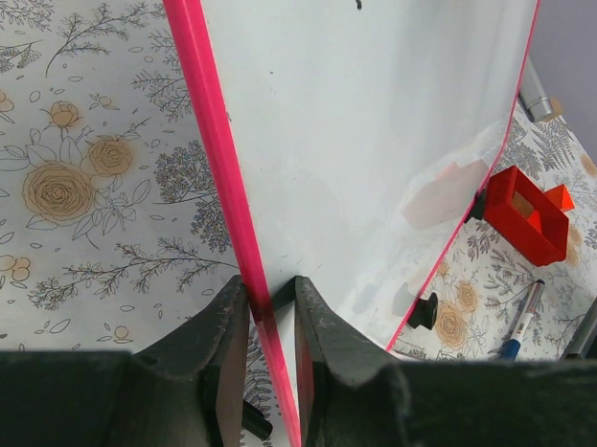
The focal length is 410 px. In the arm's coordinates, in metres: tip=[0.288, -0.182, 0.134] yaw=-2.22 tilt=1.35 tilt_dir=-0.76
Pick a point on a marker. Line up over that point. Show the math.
Marker: at (512, 345)
Where the gripper would land: (270, 286)
Error right in the image ≈ 0.312 m
Error up in the image ≈ 0.026 m (measured in the arm's xy plane; from this camera angle, the point appears below the landing spot)
Image right, in the arm's axes = (cos(yaw), sin(yaw)) = (cos(-2.22), sin(-2.22)) = (-0.605, -0.797)
Image up, in the arm's axes = (-sin(yaw), cos(yaw)) = (0.797, -0.605)
Move = error right × image right + error up × image up = 0.312 × (-0.605, -0.797) + 0.026 × (0.797, -0.605) = (-0.168, -0.264) m
New position = tip + move = (0.288, -0.182) + (-0.168, -0.264) = (0.120, -0.446) m
Distance to move = √((-0.168)² + (-0.264)²) = 0.313 m
Lined up already (within 0.02 m)? 0.313 ≥ 0.02, so no
